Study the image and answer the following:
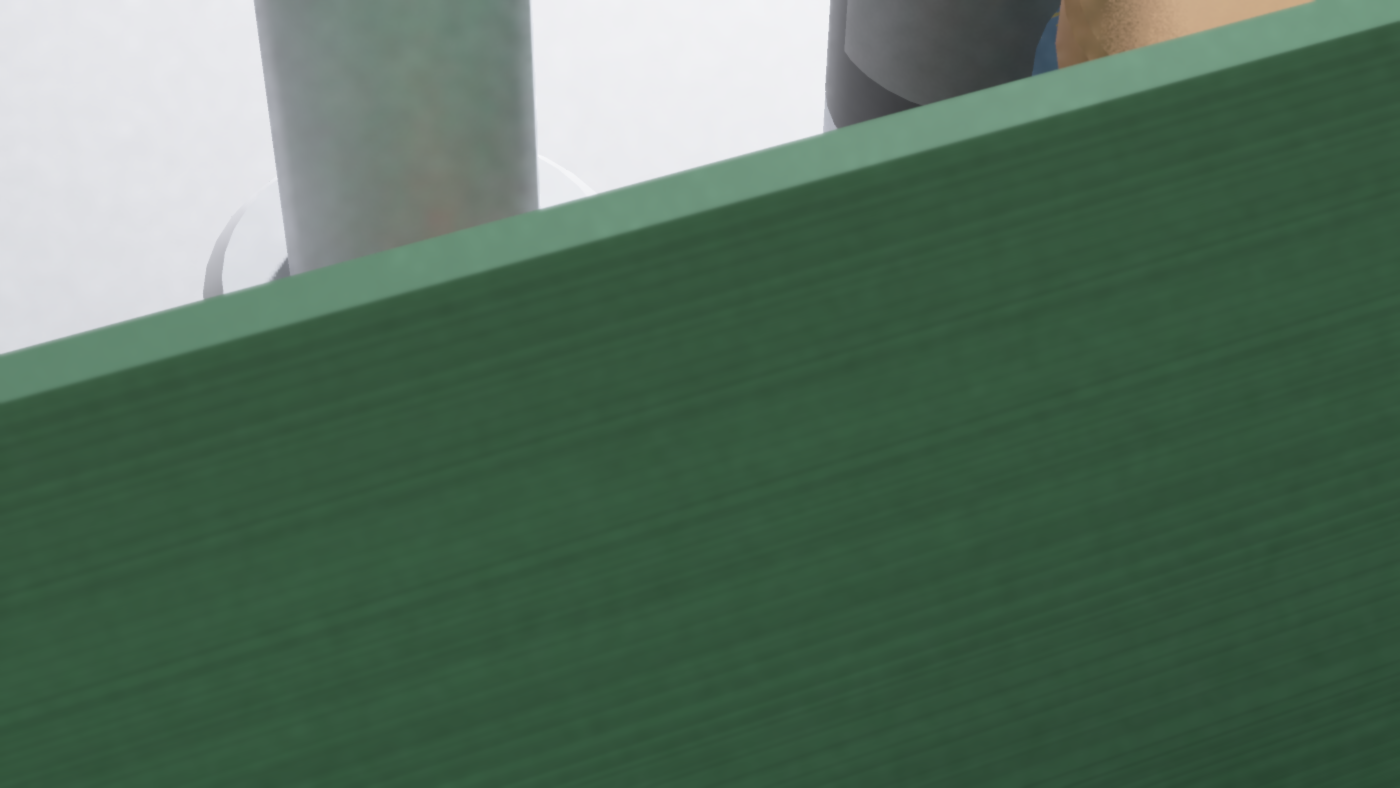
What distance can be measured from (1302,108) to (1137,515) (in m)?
0.067

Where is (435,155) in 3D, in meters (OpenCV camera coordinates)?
(-0.045, -0.041, 0.498)

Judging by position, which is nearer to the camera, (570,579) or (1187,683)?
(570,579)

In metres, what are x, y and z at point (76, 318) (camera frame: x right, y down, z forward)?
(-0.126, -0.015, 0.587)

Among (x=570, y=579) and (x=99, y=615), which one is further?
(x=570, y=579)

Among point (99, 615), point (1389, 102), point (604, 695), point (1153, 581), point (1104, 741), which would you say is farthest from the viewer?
point (1104, 741)

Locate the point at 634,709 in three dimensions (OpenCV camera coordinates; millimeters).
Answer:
(-8, 39, 355)

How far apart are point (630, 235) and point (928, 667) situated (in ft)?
0.333

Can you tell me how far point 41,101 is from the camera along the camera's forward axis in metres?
0.630

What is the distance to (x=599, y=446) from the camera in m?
0.317

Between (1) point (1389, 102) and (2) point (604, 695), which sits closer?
(1) point (1389, 102)

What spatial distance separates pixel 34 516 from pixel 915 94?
0.281 meters

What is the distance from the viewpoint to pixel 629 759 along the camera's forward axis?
0.363 metres

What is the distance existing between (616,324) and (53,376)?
0.059 metres

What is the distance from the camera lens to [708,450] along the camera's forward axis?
1.065ft

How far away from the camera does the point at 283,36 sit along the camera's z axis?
1.593 ft

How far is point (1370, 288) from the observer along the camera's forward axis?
0.351 metres

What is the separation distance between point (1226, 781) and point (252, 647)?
0.170 metres

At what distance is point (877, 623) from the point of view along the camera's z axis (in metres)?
0.362

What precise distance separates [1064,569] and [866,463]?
45 mm

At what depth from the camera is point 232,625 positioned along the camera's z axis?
31.4cm

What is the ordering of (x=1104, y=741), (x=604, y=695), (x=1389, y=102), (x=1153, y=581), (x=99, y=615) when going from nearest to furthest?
(x=99, y=615)
(x=1389, y=102)
(x=604, y=695)
(x=1153, y=581)
(x=1104, y=741)

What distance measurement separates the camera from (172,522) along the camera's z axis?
0.981 ft
